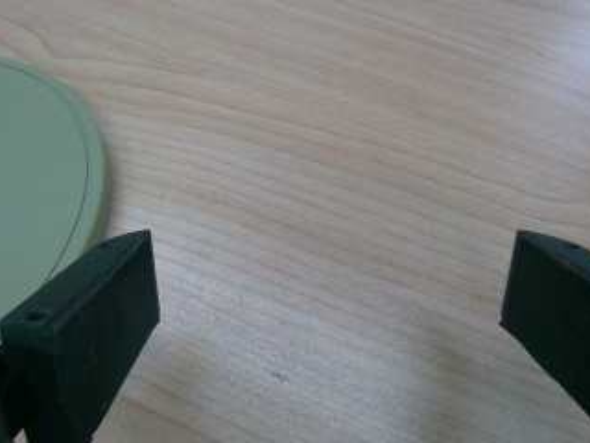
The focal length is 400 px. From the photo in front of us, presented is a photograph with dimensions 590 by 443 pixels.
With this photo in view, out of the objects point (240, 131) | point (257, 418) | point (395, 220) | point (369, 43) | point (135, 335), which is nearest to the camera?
point (135, 335)

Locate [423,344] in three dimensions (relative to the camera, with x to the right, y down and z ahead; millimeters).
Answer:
(36, 35, 113)

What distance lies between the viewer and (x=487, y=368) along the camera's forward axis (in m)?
0.110

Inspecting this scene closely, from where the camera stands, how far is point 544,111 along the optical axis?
0.169 m

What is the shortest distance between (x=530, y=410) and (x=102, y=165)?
0.146 m

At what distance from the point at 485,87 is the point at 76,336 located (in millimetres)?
182

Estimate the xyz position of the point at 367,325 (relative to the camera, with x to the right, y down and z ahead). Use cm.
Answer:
(2.1, 3.0, 11.5)

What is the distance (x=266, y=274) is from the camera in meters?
0.123

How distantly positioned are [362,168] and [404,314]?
0.184 feet

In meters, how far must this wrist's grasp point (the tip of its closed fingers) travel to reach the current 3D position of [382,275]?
0.024

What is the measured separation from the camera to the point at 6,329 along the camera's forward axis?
56 millimetres

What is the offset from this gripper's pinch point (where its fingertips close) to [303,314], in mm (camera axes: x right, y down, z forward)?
(-7, 21, 4)

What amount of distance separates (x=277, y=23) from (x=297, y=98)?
57mm

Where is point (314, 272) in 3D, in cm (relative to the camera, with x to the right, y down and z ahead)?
(0.6, 1.6, 12.4)

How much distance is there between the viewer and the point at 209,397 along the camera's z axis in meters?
0.104

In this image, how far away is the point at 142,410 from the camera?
10.2 centimetres

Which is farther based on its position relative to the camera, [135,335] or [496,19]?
[496,19]

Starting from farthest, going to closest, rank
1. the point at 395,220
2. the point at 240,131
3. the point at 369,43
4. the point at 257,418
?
the point at 369,43, the point at 240,131, the point at 395,220, the point at 257,418

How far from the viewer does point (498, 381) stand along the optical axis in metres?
0.108

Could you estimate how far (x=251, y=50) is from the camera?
18.5cm

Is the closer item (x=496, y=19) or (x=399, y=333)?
(x=399, y=333)

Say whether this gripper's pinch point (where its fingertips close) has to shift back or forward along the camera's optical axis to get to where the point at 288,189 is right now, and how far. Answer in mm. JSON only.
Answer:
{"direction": "forward", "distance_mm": 29}

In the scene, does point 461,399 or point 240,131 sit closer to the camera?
point 461,399

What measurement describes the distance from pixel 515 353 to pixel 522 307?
0.134 ft

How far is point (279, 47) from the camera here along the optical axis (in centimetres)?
18.7

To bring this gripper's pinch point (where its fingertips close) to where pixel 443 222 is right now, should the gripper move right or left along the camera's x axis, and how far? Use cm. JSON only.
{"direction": "right", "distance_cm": 4.1}

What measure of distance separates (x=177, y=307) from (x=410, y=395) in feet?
0.226
